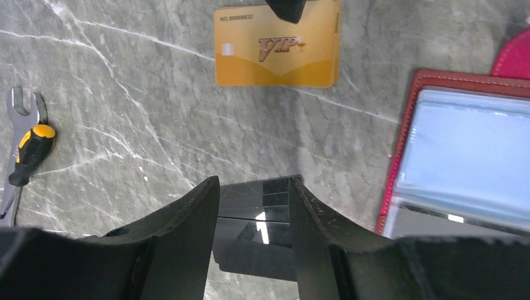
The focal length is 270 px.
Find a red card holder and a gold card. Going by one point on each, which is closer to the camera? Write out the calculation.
Red card holder: pixel (479, 84), depth ~ 16.1 cm
Gold card: pixel (273, 52), depth ~ 18.9 cm
Depths: 16.1 < 18.9
Closer to the camera: red card holder
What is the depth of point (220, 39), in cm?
19.8
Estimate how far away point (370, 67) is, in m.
0.18
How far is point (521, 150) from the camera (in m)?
0.16
